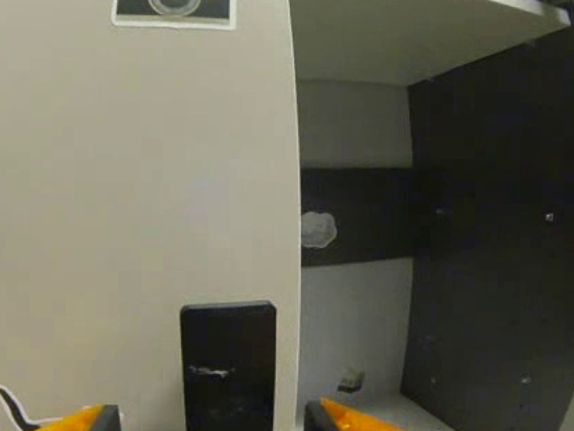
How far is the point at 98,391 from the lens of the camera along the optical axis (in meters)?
0.15

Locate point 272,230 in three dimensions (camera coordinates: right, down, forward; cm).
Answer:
(-0.5, 0.7, 17.1)

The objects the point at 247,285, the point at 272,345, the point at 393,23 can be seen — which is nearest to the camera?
the point at 272,345

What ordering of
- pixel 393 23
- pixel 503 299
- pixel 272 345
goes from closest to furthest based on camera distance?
pixel 272 345 → pixel 393 23 → pixel 503 299

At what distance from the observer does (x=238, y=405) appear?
0.13 m

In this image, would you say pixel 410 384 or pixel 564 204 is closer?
pixel 564 204

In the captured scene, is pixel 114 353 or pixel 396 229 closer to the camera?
pixel 114 353

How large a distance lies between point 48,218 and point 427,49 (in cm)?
34.6

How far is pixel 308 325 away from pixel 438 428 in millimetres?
219

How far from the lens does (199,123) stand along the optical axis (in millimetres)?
160

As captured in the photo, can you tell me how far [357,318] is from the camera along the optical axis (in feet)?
1.71

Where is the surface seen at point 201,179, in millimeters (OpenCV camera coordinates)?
(-31, -15, 161)

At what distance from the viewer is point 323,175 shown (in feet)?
1.57

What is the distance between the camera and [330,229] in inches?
19.23

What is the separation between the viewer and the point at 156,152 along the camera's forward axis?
0.510ft

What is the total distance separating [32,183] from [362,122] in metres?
0.41

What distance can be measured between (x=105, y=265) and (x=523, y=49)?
1.195 feet

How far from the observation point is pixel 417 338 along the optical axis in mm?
524

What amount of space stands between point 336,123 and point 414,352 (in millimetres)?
332

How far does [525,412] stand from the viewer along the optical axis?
0.34 meters

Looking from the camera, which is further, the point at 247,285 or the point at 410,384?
the point at 410,384

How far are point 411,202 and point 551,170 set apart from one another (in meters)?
0.21

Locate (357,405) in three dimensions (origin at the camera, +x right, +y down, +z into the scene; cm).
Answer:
(10.1, 27.8, 53.1)
